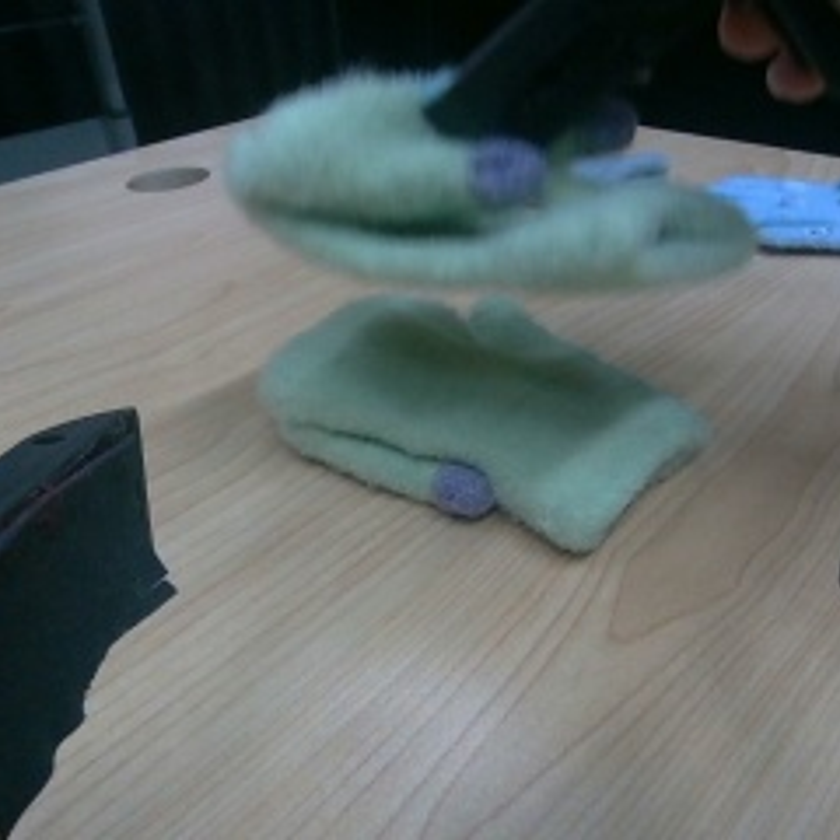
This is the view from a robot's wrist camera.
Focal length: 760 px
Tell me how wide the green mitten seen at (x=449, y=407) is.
11.1 centimeters
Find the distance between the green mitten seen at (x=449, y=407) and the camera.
20.4 centimeters
